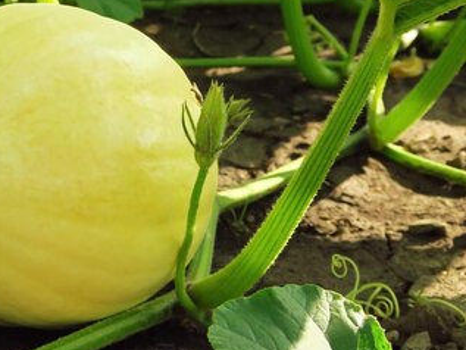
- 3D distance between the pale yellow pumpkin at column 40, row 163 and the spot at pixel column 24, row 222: 0.04 m
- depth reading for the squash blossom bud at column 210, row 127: 1.13 m
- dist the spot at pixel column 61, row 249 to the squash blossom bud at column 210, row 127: 0.16 m
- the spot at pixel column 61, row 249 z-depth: 1.24 m
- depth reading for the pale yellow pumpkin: 1.23 m
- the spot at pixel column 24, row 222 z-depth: 1.23 m
